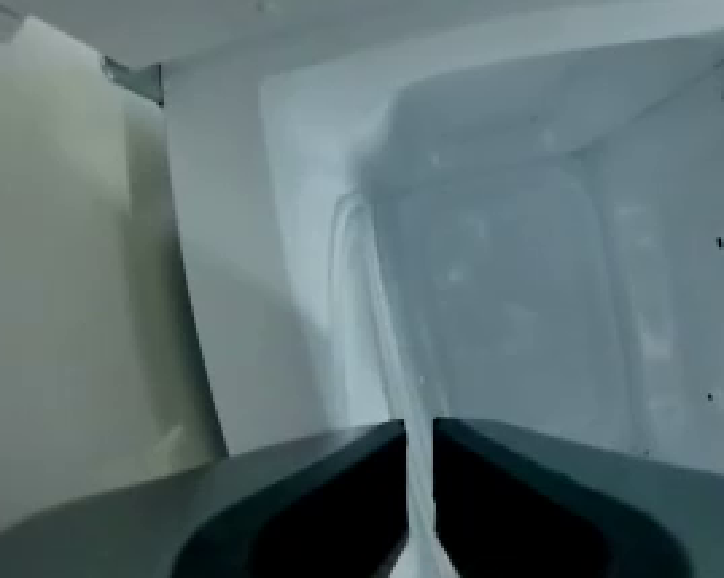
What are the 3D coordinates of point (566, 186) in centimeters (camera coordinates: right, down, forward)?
(16.7, -8.2, 29.9)

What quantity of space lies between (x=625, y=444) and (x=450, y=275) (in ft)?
0.744

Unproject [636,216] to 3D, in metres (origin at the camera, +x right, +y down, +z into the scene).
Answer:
(0.197, -0.049, 0.249)

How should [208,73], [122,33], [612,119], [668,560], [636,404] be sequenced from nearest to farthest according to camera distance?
[668,560]
[122,33]
[208,73]
[612,119]
[636,404]

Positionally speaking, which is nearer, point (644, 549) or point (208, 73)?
point (644, 549)

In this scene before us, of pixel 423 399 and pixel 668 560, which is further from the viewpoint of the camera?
pixel 423 399

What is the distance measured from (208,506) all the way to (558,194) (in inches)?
12.59

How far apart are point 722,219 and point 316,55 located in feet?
0.697

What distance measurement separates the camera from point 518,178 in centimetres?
30.6

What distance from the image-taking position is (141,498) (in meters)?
0.075

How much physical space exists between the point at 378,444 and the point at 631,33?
132 mm

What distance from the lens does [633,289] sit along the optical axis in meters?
0.279

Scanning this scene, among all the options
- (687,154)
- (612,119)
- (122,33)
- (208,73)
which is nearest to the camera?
(122,33)

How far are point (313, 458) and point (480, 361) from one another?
0.268m

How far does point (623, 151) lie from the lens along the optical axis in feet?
0.776

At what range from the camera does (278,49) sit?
0.291ft

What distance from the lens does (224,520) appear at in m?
0.069

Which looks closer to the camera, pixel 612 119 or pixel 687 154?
pixel 687 154

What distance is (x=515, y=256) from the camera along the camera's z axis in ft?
1.041

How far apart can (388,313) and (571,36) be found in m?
0.268

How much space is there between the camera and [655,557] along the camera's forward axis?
0.045 m

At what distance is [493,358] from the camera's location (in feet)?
1.094

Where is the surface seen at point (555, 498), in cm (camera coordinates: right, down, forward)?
(3.3, 3.9, 6.6)
